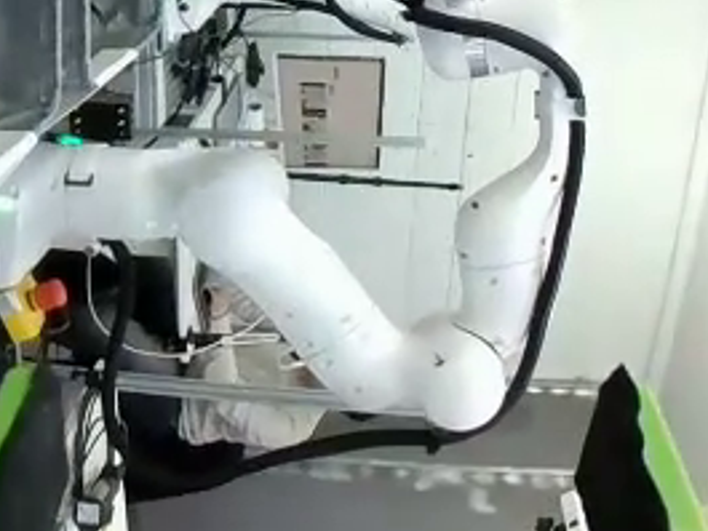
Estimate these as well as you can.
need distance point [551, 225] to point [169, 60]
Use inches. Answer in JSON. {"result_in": 52.4}
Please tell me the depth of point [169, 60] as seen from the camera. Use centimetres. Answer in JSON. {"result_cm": 218.2}
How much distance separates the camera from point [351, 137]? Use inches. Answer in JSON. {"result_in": 127.3}
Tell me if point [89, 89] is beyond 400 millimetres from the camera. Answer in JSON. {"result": true}
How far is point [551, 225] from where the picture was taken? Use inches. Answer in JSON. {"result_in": 43.5}
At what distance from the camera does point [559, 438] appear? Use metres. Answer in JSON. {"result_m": 4.004}
